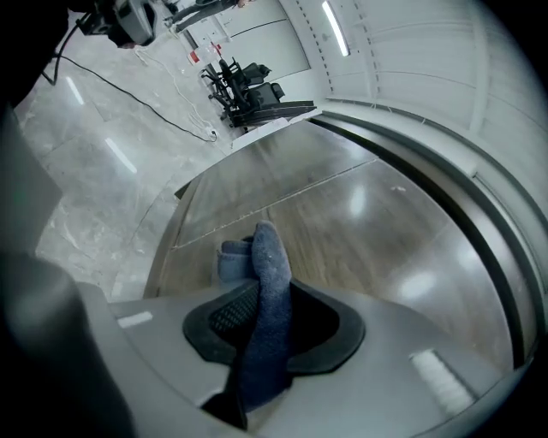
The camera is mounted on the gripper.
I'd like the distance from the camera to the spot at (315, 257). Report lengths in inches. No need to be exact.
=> The depth is 5 in.
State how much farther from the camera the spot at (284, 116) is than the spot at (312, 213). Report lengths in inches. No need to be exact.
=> About 79 in.
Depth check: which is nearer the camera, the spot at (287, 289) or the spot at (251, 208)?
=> Should be the spot at (287, 289).
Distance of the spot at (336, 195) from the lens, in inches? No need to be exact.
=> Depth: 6 in.
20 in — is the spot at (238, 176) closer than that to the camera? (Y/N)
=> Y
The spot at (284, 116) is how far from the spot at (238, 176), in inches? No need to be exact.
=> roughly 103 in
